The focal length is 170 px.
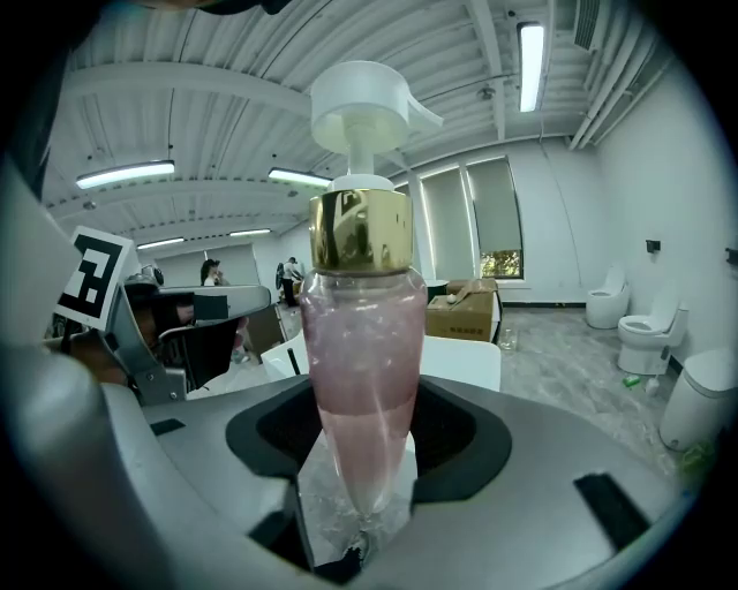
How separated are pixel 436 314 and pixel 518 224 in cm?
214.1

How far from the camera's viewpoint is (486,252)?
2.636 meters

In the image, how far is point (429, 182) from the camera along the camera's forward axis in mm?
2861

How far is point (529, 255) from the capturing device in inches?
85.02

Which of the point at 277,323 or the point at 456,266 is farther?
the point at 456,266

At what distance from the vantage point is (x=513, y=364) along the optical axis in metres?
1.280

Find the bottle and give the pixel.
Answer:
[358, 345]

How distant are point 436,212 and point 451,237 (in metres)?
0.551

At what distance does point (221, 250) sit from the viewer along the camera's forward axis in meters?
4.671

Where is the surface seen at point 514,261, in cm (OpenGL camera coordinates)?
(241.5, 51.9, -238.9)

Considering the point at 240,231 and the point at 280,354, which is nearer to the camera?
the point at 280,354

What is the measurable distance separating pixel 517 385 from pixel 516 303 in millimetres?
1978

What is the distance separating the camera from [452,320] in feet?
5.793

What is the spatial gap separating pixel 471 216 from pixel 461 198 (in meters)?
0.349

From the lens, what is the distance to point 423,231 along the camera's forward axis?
10.201 ft

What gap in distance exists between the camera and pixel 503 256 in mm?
2489

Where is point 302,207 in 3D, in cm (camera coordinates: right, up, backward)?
(-188.4, 237.1, -445.0)

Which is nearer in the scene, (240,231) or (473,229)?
(473,229)
